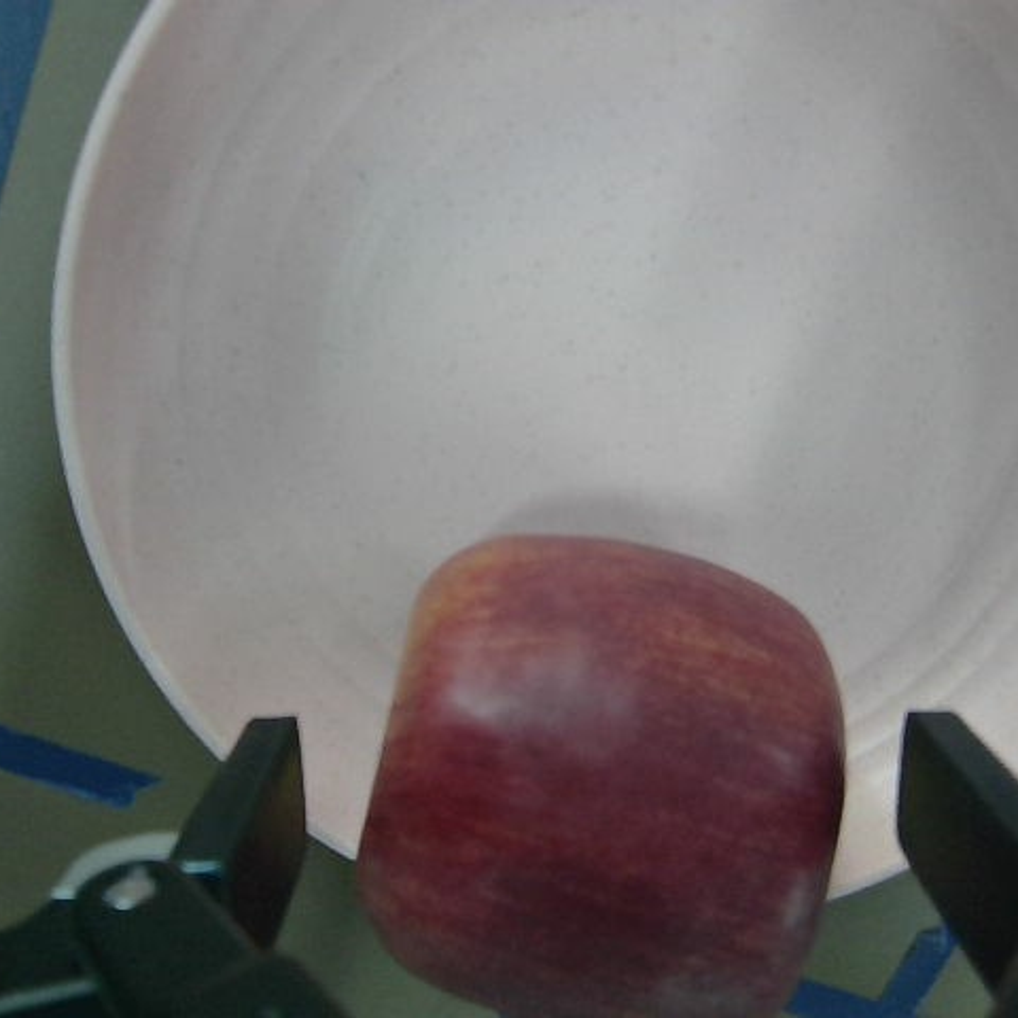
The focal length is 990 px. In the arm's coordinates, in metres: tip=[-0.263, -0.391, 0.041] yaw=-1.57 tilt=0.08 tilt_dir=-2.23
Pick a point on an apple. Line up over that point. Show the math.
Apple: at (605, 764)
Spot straight below the gripper: (597, 745)
Error right in the picture ≈ -0.002 m
Error up in the picture ≈ 0.012 m
Picture right, in the arm's axes = (cos(yaw), sin(yaw)) = (cos(-1.57), sin(-1.57)) = (0.001, -1.000)
Picture up, in the arm's axes = (-sin(yaw), cos(yaw)) = (1.000, 0.001)
Move = error right × picture right + error up × picture up = -0.002 × (0.001, -1.000) + 0.012 × (1.000, 0.001) = (0.012, 0.002) m
New position = tip + move = (-0.263, -0.391) + (0.012, 0.002) = (-0.251, -0.389) m
Length of the move = √(0.012² + 0.002²) = 0.012 m
Already lined up (within 0.02 m)? 0.012 < 0.02, so yes
